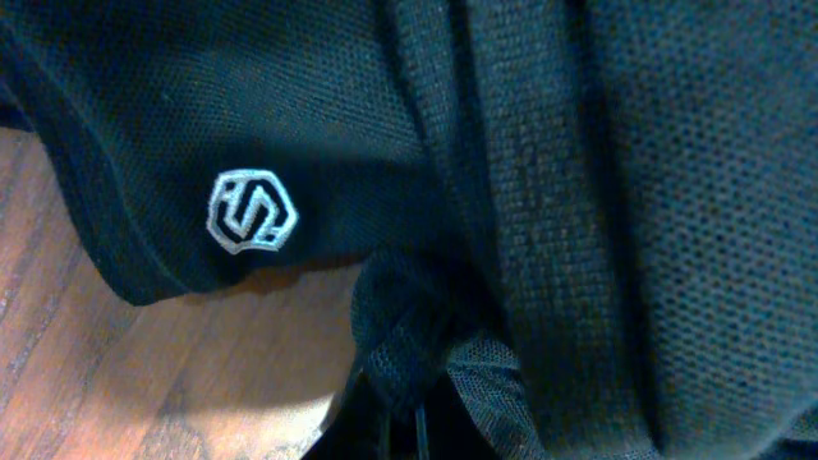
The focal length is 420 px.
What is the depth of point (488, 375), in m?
0.089
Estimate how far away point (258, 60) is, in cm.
6.8
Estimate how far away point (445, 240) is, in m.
0.081
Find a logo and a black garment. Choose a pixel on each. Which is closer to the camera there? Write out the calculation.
Logo: pixel (251, 212), depth ≈ 7.8 cm
Black garment: pixel (557, 145), depth ≈ 5.5 cm
Depths: 5.5 < 7.8
Closer: black garment
